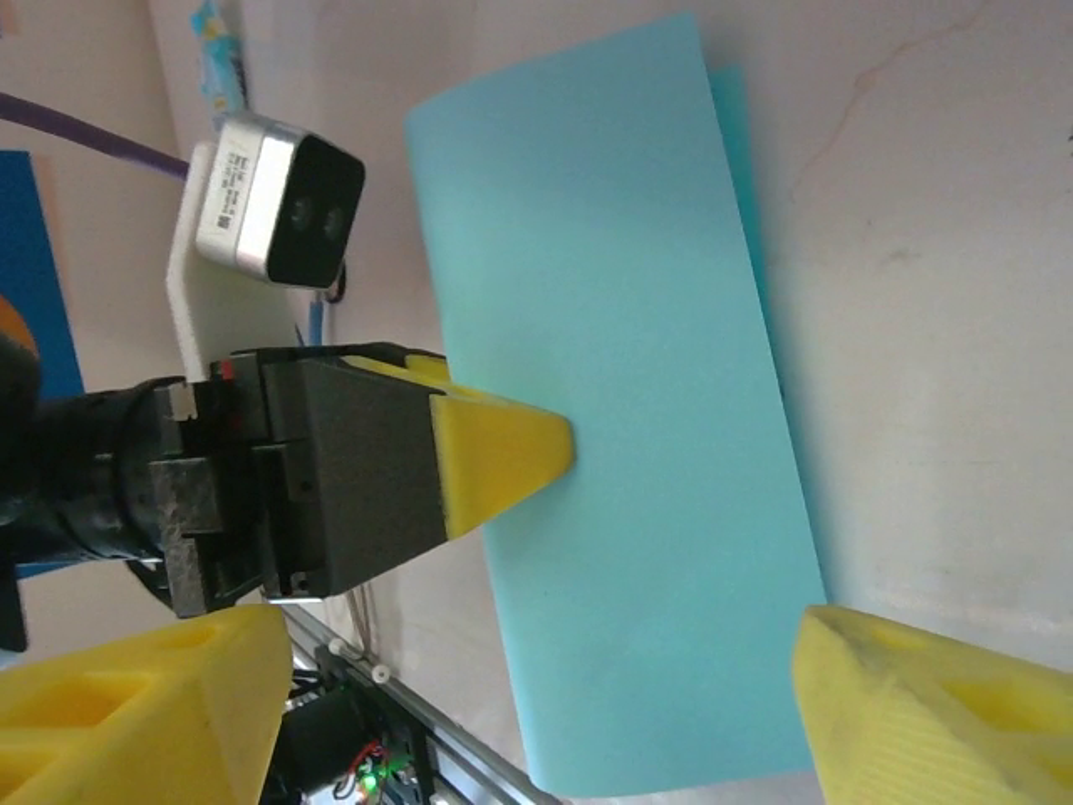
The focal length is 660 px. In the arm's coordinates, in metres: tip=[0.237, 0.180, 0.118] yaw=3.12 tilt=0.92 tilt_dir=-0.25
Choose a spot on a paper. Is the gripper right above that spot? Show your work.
Paper: at (658, 574)
Spot straight below the gripper: (894, 469)
Offset right in the image: about -0.040 m
Offset up in the image: about -0.034 m
Image right, in the arm's axes = (cos(yaw), sin(yaw)) = (cos(3.12), sin(3.12)) = (-1.000, 0.022)
Image up, in the arm's axes = (-sin(yaw), cos(yaw)) = (-0.022, -1.000)
Move = offset right * image right + offset up * image up = -0.040 * (-1.000, 0.022) + (-0.034) * (-0.022, -1.000) = (0.041, 0.033) m
Target = tip + move = (0.237, 0.180) + (0.041, 0.033) = (0.278, 0.213) m
Length of the move = sqrt(0.041^2 + 0.033^2) = 0.053 m
Lined up (within 0.02 m)? 0.053 >= 0.02, so no
